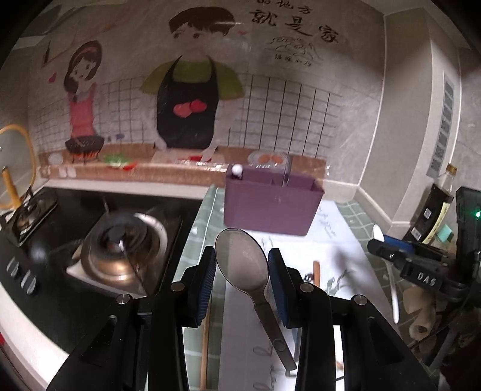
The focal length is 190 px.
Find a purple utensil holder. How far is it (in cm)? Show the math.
Location: (258, 202)
Endpoints: (224, 195), (317, 207)
Size in the image = sqrt((317 - 224)**2 + (207 - 195)**2) = 94 px
Actual size ~ 18.0 cm
Depth = focal length * actual size / size in the image = 190 * 18.0 / 94 = 36.4 cm
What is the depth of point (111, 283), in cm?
21.7
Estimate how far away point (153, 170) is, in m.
0.484
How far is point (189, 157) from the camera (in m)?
0.479
